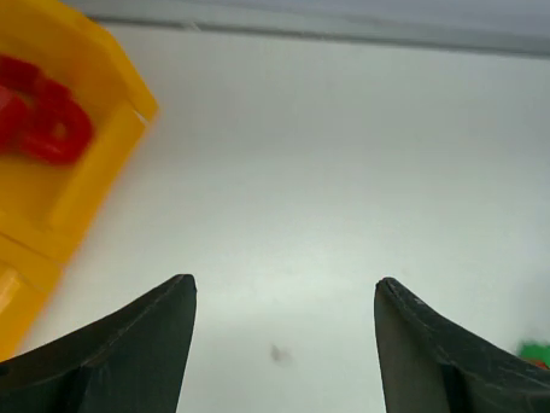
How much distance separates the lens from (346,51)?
43.0 centimetres

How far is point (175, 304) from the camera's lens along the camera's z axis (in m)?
0.128

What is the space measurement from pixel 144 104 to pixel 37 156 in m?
0.073

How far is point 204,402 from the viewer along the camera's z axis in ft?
1.079

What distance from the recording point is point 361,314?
0.392 m

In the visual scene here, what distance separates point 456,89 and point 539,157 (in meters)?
0.137

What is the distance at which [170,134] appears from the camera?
1.155 ft

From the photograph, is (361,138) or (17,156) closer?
(17,156)

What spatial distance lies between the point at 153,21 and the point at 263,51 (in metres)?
0.088

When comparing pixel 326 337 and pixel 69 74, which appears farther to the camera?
pixel 326 337

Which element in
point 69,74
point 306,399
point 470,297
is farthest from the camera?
point 470,297

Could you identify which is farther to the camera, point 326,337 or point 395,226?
point 395,226

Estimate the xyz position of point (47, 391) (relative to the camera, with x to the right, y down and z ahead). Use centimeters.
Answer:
(-3.2, 2.6, 6.6)

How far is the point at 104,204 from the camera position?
0.325 meters

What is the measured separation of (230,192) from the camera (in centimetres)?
36.4

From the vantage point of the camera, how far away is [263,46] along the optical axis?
15.59 inches

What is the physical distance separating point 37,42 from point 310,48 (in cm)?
21.7

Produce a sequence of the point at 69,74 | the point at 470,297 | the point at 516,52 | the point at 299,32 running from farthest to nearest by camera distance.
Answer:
1. the point at 516,52
2. the point at 470,297
3. the point at 299,32
4. the point at 69,74

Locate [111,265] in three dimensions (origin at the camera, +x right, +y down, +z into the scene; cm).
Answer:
(-11.0, 4.0, 32.0)

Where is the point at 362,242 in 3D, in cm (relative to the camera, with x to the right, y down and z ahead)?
(7.6, 3.1, 40.5)

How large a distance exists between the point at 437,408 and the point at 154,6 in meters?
0.367

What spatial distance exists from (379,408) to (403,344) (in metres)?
0.320

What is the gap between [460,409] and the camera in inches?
2.58
